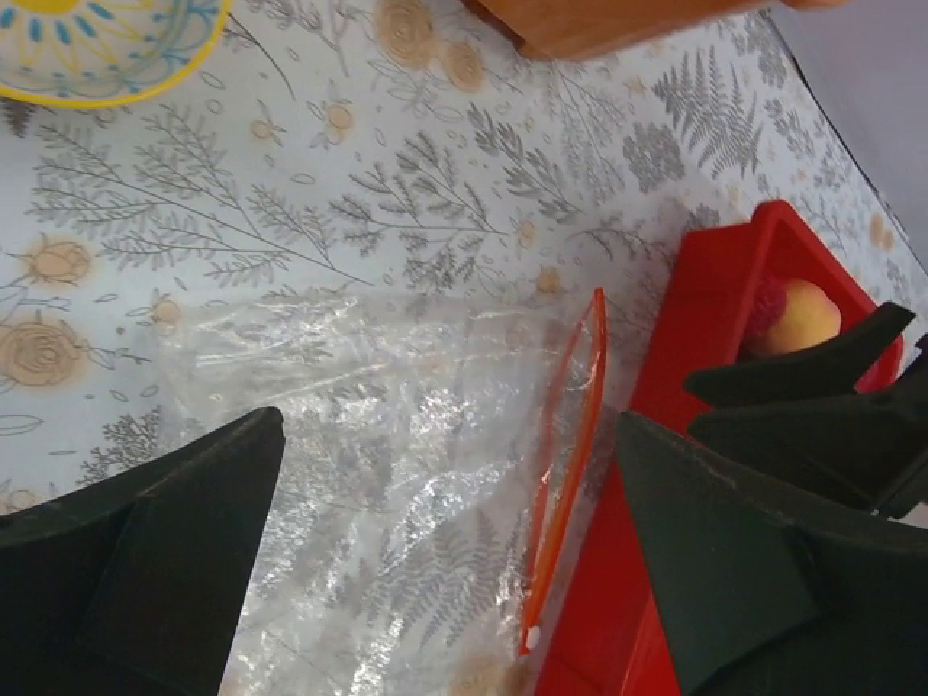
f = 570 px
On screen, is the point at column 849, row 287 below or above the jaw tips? above
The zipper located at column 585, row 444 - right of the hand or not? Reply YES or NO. YES
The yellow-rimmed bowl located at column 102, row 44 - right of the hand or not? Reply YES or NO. NO
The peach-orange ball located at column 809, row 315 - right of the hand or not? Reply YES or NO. YES
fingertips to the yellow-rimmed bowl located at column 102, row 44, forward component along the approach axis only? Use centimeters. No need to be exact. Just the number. 15
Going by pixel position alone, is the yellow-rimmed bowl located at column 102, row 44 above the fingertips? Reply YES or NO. YES
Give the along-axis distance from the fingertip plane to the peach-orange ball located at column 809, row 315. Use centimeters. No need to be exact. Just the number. 23
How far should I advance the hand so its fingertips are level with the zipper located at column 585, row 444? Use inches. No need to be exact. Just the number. 5
